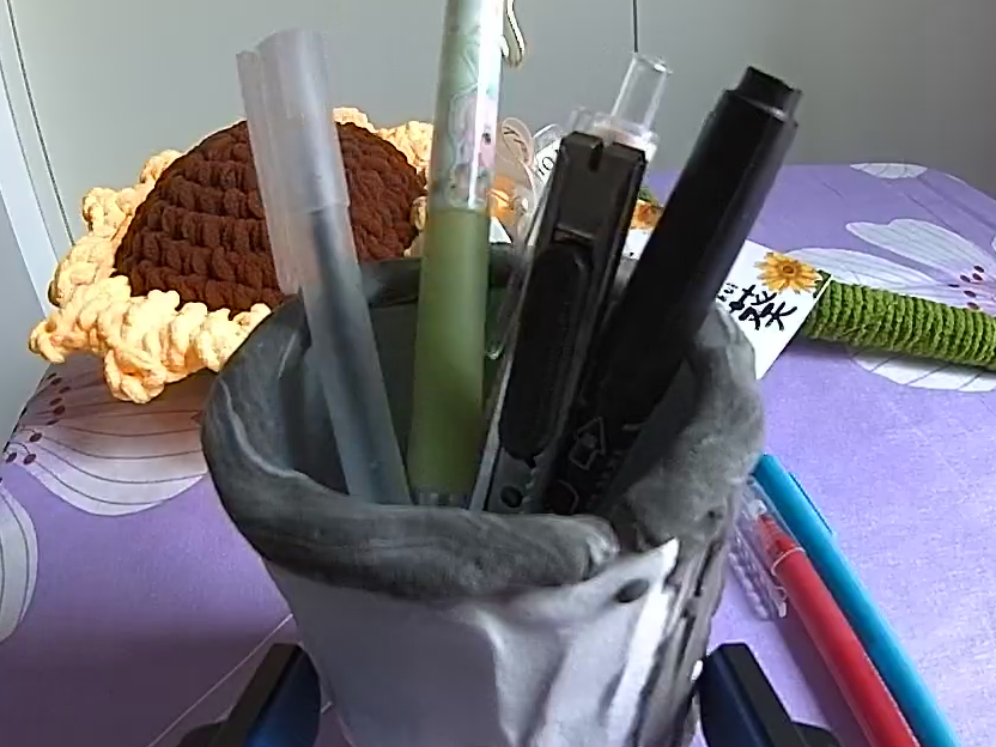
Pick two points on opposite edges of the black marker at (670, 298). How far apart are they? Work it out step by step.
Actual span ≈ 1.1 cm
Edge pixels: (631, 279), (705, 316)
Span in the image = √((705 − 631)² + (316 − 279)²) = 83 px
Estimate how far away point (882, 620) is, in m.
0.162
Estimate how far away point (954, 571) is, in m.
0.181
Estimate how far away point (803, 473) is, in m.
0.217
